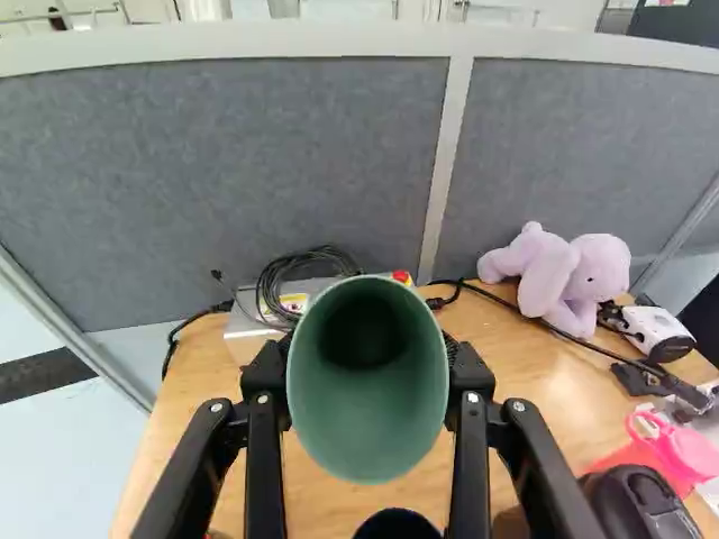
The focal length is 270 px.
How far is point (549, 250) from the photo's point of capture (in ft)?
1.677

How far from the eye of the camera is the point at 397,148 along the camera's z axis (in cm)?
50.8

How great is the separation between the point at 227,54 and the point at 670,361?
948mm

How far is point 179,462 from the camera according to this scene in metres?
0.095

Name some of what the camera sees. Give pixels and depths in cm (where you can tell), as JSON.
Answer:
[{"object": "green cup", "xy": [369, 432]}, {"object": "wooden table", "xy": [327, 505], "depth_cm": 36.1}, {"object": "purple plush toy", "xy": [562, 275], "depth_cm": 48.5}, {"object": "metal box", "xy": [249, 338], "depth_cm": 45.2}]

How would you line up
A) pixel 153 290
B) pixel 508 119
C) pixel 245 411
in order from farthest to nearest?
pixel 153 290 → pixel 508 119 → pixel 245 411

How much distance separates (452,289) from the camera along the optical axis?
693 millimetres

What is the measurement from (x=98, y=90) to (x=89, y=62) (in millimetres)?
36

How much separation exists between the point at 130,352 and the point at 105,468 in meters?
0.695

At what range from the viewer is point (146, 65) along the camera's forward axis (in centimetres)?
36.5

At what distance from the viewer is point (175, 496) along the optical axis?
0.084 m

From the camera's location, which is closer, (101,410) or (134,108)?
(134,108)

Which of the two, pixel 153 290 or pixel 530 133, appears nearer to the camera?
pixel 530 133

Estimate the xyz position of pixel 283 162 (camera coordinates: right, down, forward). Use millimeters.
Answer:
(-154, -214, 485)

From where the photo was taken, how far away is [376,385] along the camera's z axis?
0.568ft

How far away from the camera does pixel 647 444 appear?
28.3 cm

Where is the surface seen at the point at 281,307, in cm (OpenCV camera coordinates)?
(-15.5, 4.8, 47.5)

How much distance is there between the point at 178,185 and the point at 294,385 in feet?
1.702
